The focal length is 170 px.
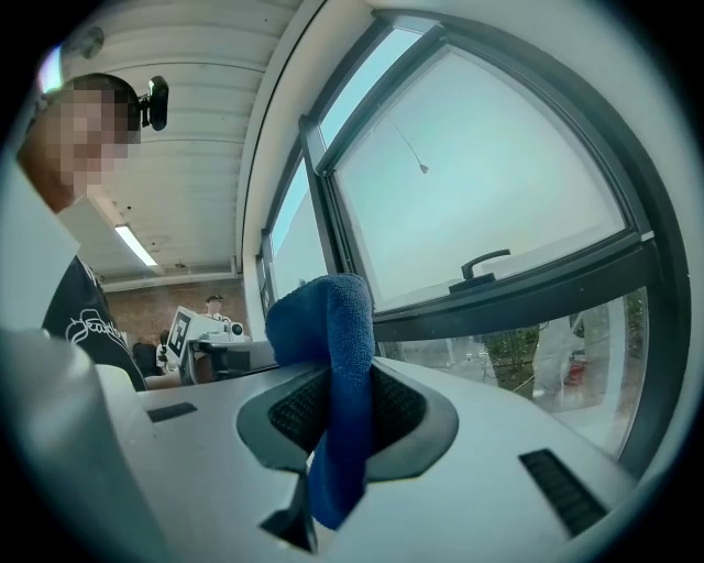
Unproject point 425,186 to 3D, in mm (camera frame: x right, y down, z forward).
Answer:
(224, -280, 451)

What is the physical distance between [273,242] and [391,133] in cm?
195.3

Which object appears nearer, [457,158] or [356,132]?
[457,158]

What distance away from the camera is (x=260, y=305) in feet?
9.181

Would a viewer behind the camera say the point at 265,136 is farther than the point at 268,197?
No

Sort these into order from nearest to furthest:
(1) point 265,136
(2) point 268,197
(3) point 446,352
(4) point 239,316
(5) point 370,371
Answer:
1. (5) point 370,371
2. (3) point 446,352
3. (1) point 265,136
4. (2) point 268,197
5. (4) point 239,316

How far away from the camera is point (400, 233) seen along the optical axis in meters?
0.551

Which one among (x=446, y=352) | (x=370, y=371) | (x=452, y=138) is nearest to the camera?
(x=370, y=371)

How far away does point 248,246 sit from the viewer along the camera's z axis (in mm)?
2554

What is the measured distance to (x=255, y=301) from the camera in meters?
2.778

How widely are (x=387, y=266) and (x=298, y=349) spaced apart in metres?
0.546

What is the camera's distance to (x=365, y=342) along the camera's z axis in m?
0.093

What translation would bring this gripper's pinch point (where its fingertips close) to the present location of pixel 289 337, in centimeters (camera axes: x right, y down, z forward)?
(-3.6, -1.2, 0.0)

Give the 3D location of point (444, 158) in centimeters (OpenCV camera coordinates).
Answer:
(26.7, -34.2, 38.3)

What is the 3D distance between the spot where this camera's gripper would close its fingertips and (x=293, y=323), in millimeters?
40

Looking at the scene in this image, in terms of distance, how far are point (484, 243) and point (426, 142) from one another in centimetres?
35.9

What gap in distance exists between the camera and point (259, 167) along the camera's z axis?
1350mm

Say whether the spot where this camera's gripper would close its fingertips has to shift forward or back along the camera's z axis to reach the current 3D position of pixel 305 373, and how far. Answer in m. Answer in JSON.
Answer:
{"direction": "back", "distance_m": 0.028}

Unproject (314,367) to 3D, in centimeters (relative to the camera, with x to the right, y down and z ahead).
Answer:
(-2.2, 5.2, 8.8)

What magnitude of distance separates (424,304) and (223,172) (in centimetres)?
235.2

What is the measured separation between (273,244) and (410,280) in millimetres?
2011

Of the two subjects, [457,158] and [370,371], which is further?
[457,158]

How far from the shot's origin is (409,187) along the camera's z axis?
493mm

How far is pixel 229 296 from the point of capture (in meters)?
3.243

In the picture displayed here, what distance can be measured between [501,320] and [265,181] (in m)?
2.109

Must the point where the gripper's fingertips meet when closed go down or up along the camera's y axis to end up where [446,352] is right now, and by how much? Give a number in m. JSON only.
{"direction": "down", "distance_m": 0.209}

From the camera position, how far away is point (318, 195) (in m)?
0.765
